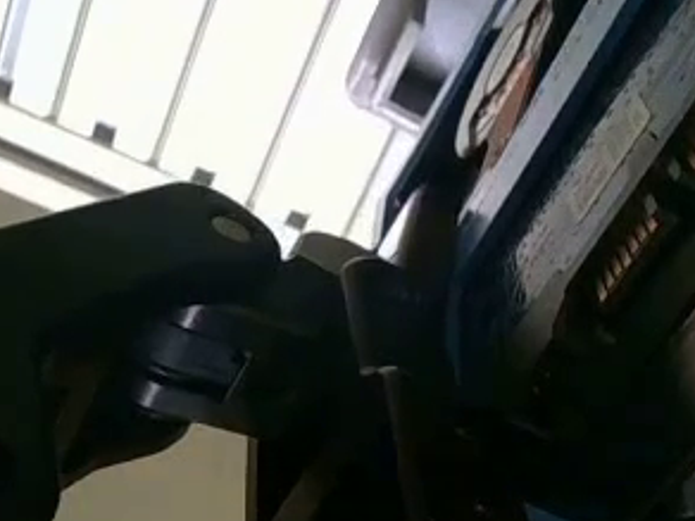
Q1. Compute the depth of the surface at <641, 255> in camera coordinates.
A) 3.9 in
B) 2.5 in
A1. A

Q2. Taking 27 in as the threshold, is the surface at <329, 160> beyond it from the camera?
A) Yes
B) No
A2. B

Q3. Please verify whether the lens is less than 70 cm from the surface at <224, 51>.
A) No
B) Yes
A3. B

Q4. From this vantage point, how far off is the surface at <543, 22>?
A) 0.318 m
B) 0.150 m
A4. B

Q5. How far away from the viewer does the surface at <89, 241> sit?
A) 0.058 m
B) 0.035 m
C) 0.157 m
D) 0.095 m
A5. D

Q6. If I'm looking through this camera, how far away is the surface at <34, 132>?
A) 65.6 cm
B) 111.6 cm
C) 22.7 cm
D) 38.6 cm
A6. D

